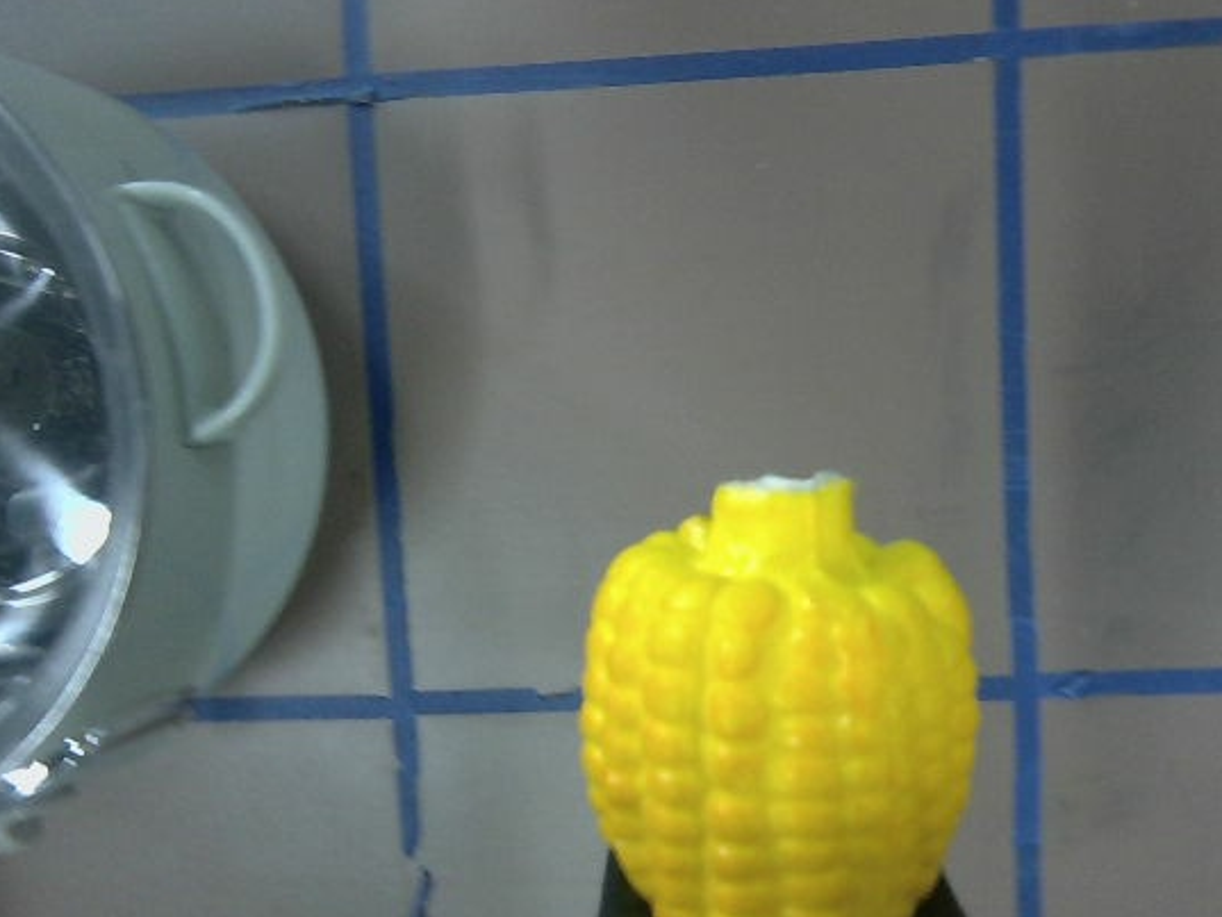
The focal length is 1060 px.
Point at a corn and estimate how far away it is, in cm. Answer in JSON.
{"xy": [781, 711], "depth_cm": 11.2}
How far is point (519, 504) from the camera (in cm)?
41.3
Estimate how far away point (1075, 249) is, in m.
0.39
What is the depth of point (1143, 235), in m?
0.39
